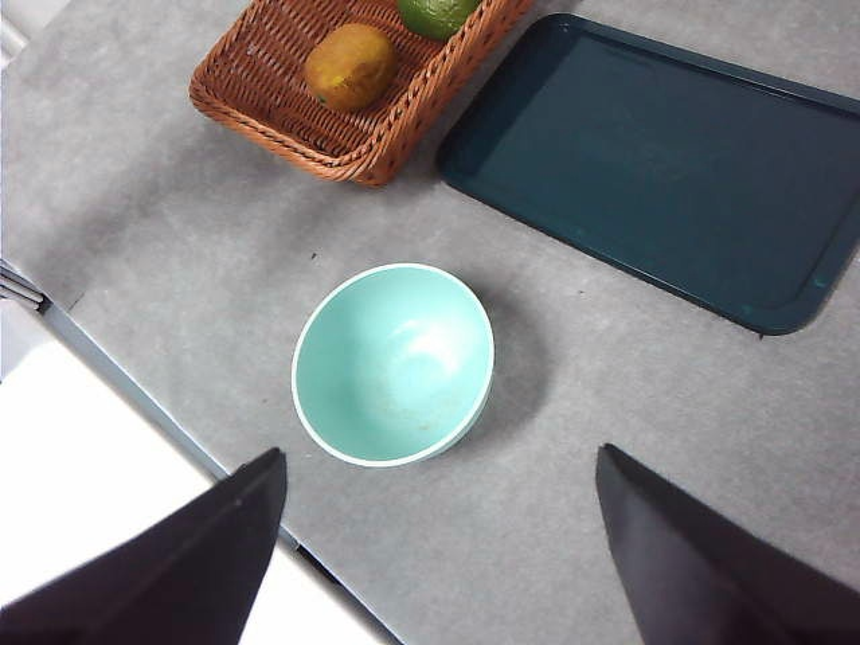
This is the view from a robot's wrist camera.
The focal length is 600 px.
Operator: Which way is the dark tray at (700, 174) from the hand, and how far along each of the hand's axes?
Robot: right 16.5 cm, up 1.9 cm, forward 28.9 cm
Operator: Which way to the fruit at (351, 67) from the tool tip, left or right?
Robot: left
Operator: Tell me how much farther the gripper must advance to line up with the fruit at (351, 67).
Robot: 38.1 cm
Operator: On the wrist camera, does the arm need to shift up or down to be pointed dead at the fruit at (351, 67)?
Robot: up
